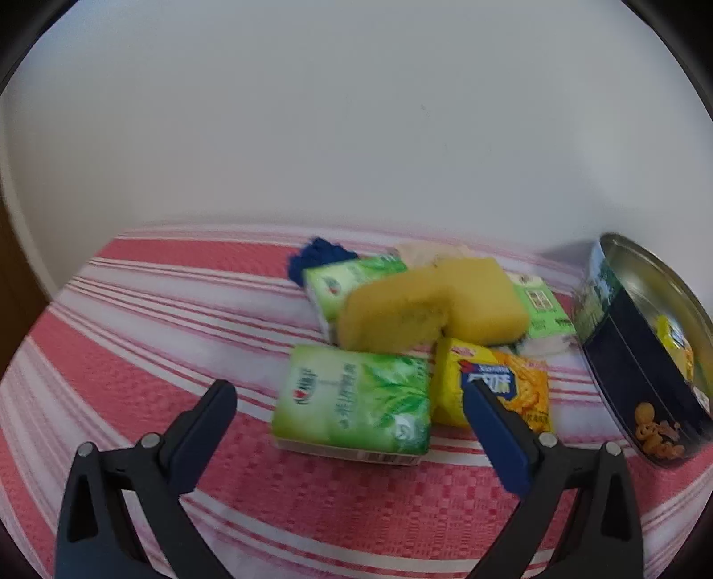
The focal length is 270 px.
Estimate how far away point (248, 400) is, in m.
0.15
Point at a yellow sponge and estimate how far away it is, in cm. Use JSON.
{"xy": [399, 312], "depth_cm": 14.6}
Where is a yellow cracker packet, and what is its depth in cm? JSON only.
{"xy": [518, 381], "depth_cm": 13.2}
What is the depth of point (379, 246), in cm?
27.8
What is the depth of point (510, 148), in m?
0.21
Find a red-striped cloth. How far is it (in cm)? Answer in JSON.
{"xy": [174, 308], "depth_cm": 21.1}
